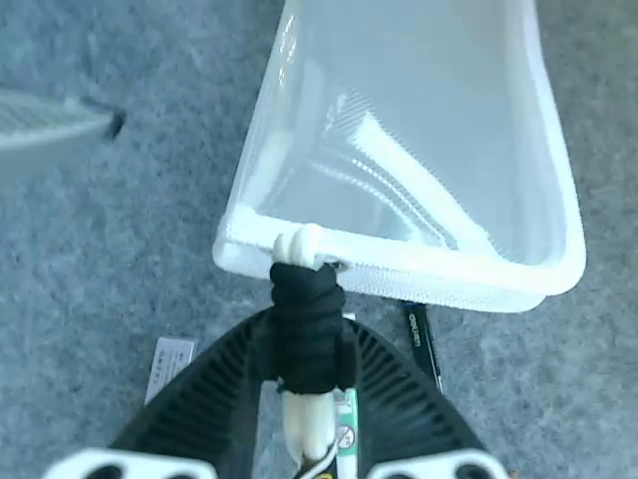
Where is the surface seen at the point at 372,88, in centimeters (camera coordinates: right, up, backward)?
(2.2, 8.0, -23.7)

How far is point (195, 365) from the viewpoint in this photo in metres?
0.10

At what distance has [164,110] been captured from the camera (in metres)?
0.22

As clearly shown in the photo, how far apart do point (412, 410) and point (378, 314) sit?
0.428 ft

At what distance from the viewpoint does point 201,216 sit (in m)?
0.21

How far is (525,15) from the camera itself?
0.841 ft

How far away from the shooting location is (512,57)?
0.816 ft

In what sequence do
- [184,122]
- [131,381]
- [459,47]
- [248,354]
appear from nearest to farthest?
[248,354] < [131,381] < [184,122] < [459,47]

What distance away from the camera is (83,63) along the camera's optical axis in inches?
8.59

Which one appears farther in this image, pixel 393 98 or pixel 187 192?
pixel 393 98

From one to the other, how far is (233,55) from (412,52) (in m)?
0.10

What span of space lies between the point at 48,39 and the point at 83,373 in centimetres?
16.0

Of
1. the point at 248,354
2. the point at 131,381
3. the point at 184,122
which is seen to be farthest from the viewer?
the point at 184,122

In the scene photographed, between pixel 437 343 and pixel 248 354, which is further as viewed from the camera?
pixel 437 343

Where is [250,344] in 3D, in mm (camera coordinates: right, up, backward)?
(-20, -26, -111)

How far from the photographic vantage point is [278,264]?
118 millimetres

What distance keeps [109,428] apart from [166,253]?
0.08 m

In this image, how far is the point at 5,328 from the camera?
195 mm

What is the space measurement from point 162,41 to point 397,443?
22.0 cm

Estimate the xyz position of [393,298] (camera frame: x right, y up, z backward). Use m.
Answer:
(0.031, -0.029, -0.221)

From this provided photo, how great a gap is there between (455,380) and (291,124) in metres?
0.15

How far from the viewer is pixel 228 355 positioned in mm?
106

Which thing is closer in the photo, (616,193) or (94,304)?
(94,304)
